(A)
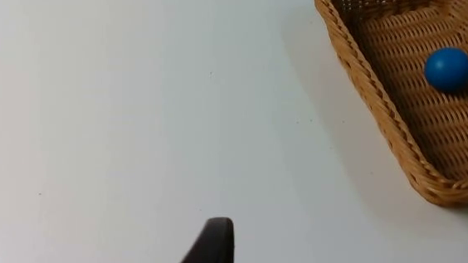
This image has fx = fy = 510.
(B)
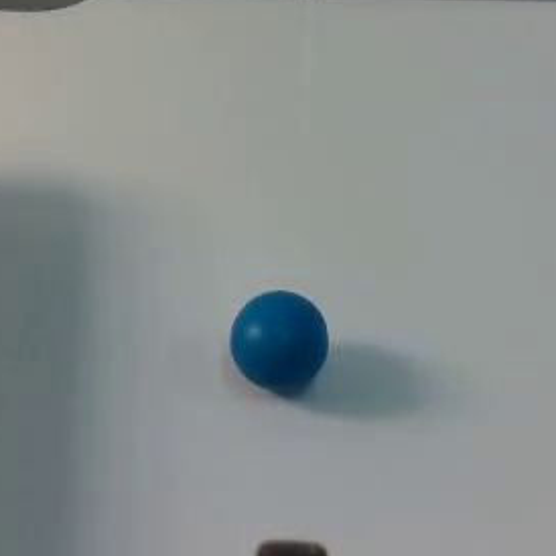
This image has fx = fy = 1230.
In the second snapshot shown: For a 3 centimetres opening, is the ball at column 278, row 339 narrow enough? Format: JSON {"answer": false}
